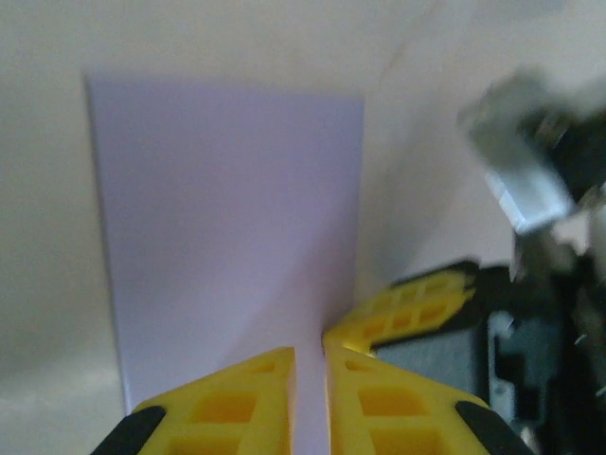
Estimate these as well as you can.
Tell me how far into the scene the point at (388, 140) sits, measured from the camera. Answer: 16.1 cm
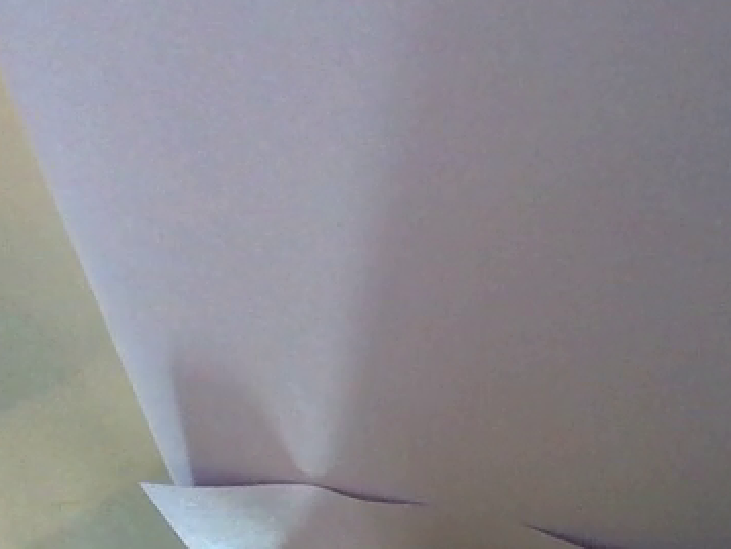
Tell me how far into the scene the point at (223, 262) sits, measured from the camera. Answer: 9.4 cm
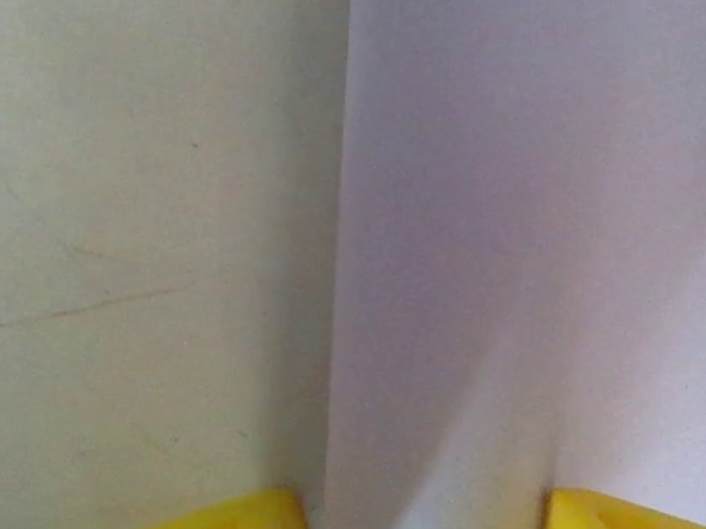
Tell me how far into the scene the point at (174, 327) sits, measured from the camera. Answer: 8.0 cm
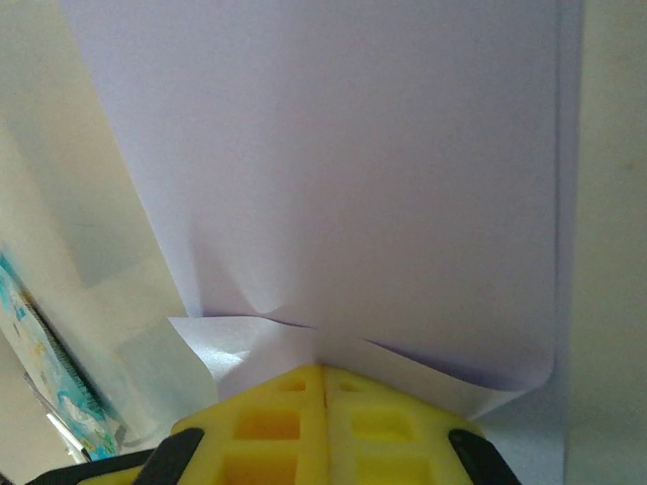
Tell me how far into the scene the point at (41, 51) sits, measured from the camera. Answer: 11.0 cm
